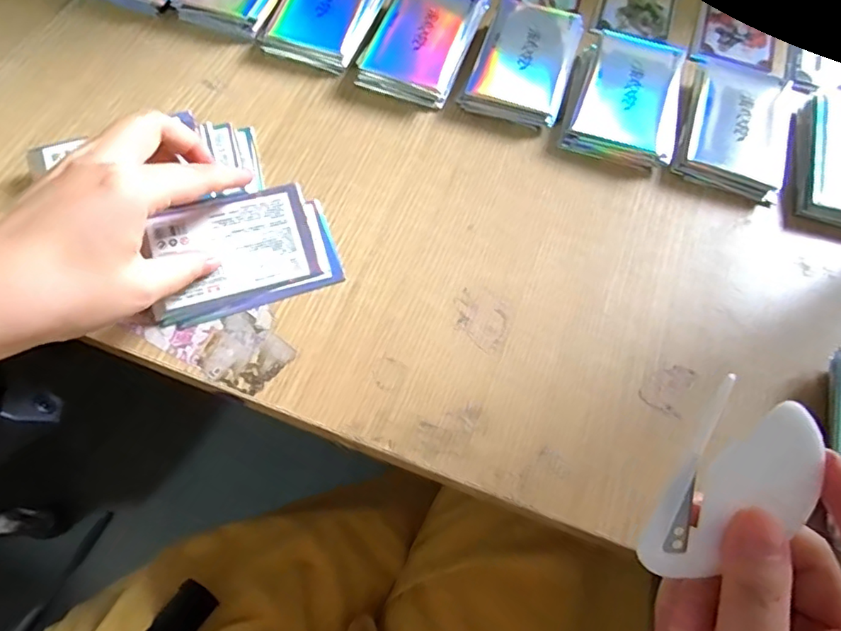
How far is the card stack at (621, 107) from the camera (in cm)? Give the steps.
Edge pixels: (641, 38), (612, 161)
Real size across the view ≈ 8.6 cm
Apparent size = sqrt((641 - 612)^2 + (161 - 38)^2) = 126 px
Focal length ≈ 540 px
Depth = focal length * real size / apparent size = 540 * 8.6 / 126 = 36.9 cm
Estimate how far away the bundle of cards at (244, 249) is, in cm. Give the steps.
Edge pixels: (150, 309), (340, 261)
Real size across the view ≈ 11.2 cm
Apparent size = sqrt((340 - 150)^2 + (309 - 261)^2) = 196 px
Depth = focal length * real size / apparent size = 540 * 11.2 / 196 = 30.9 cm
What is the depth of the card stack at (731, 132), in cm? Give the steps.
Edge pixels: (754, 69), (721, 189)
Real size across the view ≈ 8.3 cm
Apparent size = sqrt((754 - 721)^2 + (189 - 69)^2) = 124 px
Depth = focal length * real size / apparent size = 540 * 8.3 / 124 = 36.1 cm
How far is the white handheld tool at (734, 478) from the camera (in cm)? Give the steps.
Edge pixels: (788, 400), (697, 578)
Real size across the view ≈ 6.7 cm
Apparent size = sqrt((788 - 697)^2 + (578 - 400)^2) = 200 px
Depth = focal length * real size / apparent size = 540 * 6.7 / 200 = 18.1 cm
